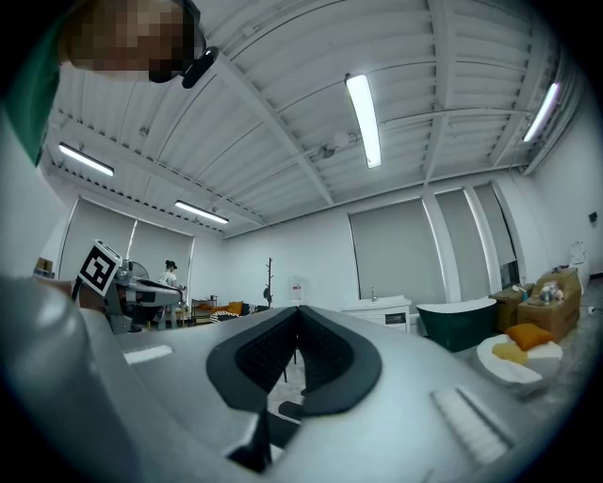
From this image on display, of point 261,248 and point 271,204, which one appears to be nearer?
point 271,204

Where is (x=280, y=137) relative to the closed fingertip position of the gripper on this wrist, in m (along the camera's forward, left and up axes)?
(1.284, 0.175, 1.164)

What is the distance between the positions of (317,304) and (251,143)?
293.0 centimetres

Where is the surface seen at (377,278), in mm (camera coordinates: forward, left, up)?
(2320, -1460, -755)

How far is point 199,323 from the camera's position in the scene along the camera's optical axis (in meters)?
2.951

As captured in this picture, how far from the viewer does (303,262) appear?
304.5cm

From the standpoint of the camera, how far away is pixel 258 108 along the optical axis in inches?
41.61

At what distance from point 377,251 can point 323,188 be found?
1525 millimetres

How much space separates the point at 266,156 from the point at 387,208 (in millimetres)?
2423

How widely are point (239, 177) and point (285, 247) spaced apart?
72.19 inches

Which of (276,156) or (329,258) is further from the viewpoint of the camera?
(329,258)

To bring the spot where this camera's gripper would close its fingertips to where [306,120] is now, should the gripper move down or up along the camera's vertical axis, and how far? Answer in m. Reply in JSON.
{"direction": "up", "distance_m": 1.404}

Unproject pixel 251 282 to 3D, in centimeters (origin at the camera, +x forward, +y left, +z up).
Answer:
(358.1, 120.8, -120.6)

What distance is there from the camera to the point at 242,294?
3617mm

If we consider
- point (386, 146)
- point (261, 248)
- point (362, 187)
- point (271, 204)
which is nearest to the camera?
point (386, 146)

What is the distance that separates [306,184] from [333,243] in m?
1.287

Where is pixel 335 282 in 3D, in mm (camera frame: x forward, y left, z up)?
(2621, -757, -878)

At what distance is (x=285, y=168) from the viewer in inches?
83.04

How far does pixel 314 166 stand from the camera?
201.9cm

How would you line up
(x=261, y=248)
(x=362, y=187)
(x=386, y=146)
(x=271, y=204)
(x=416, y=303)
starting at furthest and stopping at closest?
(x=261, y=248), (x=271, y=204), (x=362, y=187), (x=416, y=303), (x=386, y=146)

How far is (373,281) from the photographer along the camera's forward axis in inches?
91.98

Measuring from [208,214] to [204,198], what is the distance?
1.211 feet

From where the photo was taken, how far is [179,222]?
3.349m

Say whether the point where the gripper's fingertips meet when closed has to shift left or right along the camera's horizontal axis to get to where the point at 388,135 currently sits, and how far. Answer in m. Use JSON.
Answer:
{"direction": "right", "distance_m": 1.244}

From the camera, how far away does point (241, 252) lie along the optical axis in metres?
4.026

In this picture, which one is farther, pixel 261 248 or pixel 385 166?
pixel 261 248

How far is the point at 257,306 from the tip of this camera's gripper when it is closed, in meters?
3.678
